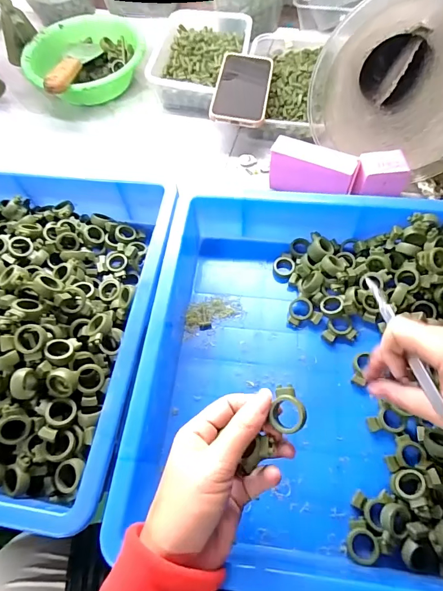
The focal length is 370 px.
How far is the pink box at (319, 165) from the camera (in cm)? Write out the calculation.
Endpoints: (270, 158), (354, 182)
Actual size ≈ 11.6 cm
Apparent size = √((354 − 270)² + (182 − 158)²) = 87 px
Depth = focal length × actual size ÷ apparent size = 370 × 11.6 ÷ 87 = 49.3 cm
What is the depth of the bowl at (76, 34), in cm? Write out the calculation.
Endpoints: (21, 56), (143, 56)
Actual size ≈ 21.1 cm
Apparent size = 143 − 21 = 122 px
Depth = focal length × actual size ÷ apparent size = 370 × 21.1 ÷ 122 = 64.0 cm
